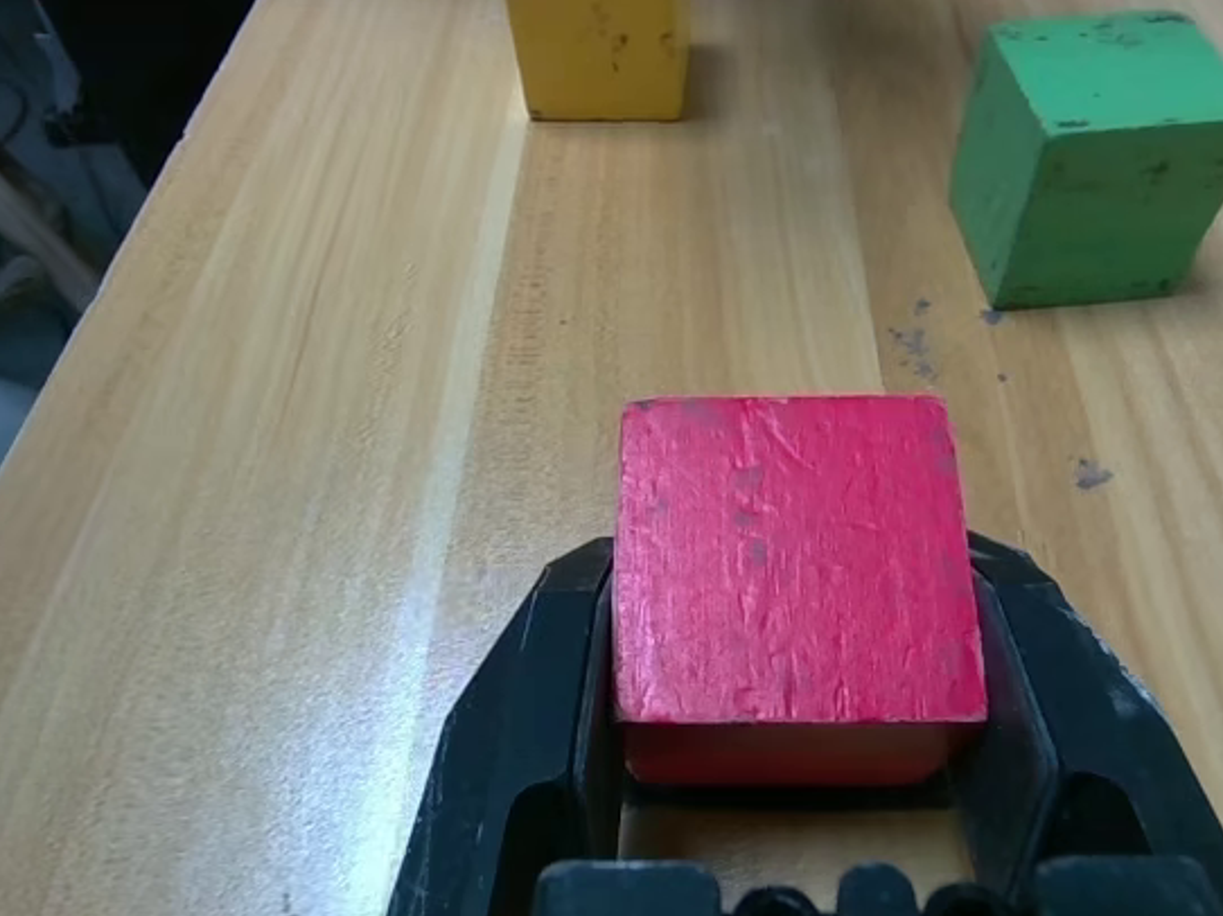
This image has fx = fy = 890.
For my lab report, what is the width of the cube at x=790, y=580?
It measures about 4.3 centimetres.
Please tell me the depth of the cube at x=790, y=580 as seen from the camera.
10.6 centimetres, roughly.
